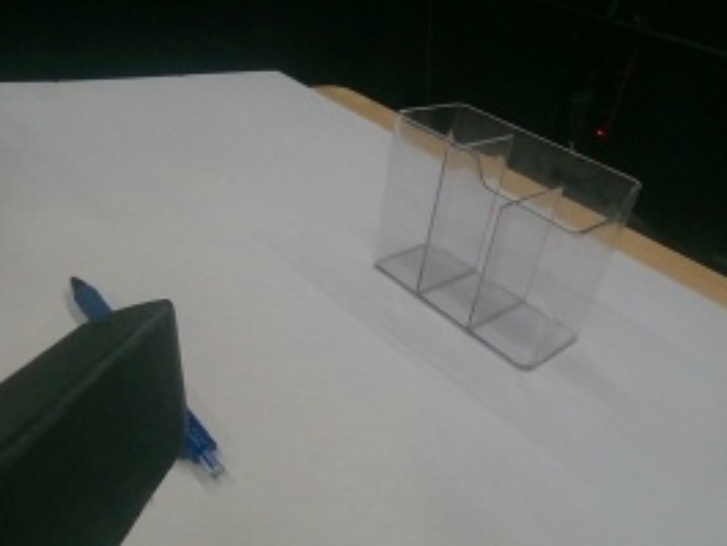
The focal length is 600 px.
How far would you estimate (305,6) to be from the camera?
131.3 centimetres

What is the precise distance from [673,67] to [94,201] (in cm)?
199.0

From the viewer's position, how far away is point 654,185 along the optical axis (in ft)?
6.63

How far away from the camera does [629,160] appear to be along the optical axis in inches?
83.03

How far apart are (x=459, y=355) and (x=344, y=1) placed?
126.5 cm

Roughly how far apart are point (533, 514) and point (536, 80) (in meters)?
1.64

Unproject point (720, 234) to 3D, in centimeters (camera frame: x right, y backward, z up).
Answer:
(112.0, -179.6, 12.1)

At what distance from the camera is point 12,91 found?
1.803 ft

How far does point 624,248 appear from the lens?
51.7 centimetres

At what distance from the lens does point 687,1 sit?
6.096ft

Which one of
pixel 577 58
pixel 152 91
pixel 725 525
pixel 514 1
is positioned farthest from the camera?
pixel 577 58

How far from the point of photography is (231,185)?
1.512 ft

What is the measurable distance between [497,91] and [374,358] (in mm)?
1579

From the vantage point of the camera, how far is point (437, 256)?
34.1 centimetres

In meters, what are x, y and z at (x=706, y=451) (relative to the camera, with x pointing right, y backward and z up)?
(0.170, -0.282, -0.088)

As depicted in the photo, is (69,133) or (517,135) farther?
(69,133)

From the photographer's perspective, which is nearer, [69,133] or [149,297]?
[149,297]

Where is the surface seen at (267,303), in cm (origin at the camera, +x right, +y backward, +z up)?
(-5.3, -33.7, -1.7)

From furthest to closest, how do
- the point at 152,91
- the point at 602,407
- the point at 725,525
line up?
the point at 152,91
the point at 602,407
the point at 725,525

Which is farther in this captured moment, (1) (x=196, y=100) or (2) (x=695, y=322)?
(1) (x=196, y=100)

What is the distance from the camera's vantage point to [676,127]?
1901 mm

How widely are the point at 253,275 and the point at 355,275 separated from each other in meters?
0.06

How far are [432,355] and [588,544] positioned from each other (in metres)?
0.12
